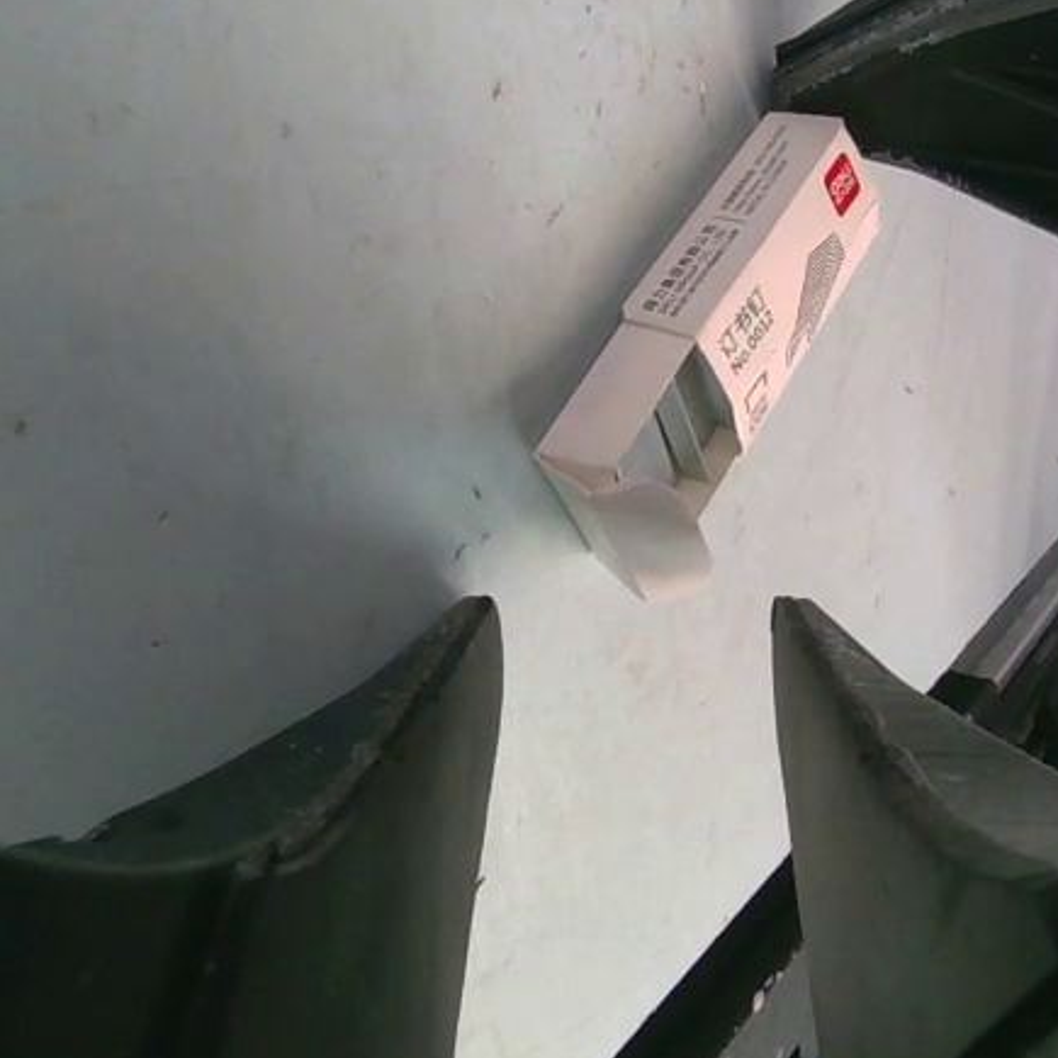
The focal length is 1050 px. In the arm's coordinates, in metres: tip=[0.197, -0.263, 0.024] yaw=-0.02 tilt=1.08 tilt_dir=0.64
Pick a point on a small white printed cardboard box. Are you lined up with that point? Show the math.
Small white printed cardboard box: at (726, 310)
Going straight down, the gripper lands at: (524, 588)
Gap right in the image ~ 0.030 m
Gap up in the image ~ 0.041 m
Image right, in the arm's axes = (cos(yaw), sin(yaw)) = (cos(-0.02), sin(-0.02)) = (1.000, -0.020)
Image up, in the arm's axes = (-sin(yaw), cos(yaw)) = (0.020, 1.000)
Move = gap right * image right + gap up * image up = 0.030 * (1.000, -0.020) + 0.041 * (0.020, 1.000) = (0.031, 0.040) m
New position = tip + move = (0.197, -0.263) + (0.031, 0.040) = (0.228, -0.223) m
Distance to move = sqrt(0.031**2 + 0.040**2) = 0.051 m
Lined up (within 0.02 m)? 0.051 >= 0.02, so no
